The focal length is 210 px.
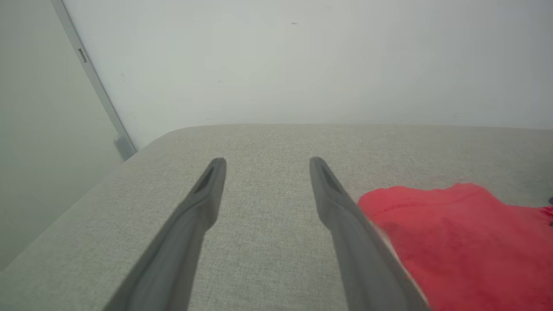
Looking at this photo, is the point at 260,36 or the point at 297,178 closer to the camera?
the point at 297,178

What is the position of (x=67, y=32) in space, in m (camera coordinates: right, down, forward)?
(-0.551, -0.314, 0.534)

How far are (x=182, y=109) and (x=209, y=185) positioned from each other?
630 millimetres

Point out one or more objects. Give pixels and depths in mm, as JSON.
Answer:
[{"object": "pale wall", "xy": [302, 65], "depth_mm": 500}]

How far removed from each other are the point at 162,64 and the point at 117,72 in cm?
16.5

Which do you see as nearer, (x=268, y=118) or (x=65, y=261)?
(x=65, y=261)

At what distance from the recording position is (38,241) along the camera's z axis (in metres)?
0.240

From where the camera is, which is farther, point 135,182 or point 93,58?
point 93,58

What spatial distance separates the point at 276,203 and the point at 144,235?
0.141 meters

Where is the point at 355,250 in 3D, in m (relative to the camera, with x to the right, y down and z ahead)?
(0.024, 0.030, 0.062)

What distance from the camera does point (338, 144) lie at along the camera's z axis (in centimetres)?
32.1

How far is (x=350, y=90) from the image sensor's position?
0.507m

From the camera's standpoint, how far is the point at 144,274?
55 mm

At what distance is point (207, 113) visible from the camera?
63.3 cm

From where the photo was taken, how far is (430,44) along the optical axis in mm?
420

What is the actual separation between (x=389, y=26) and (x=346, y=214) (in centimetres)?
48.9

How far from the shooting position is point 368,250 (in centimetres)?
6.0

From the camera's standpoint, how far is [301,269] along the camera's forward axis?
0.557ft
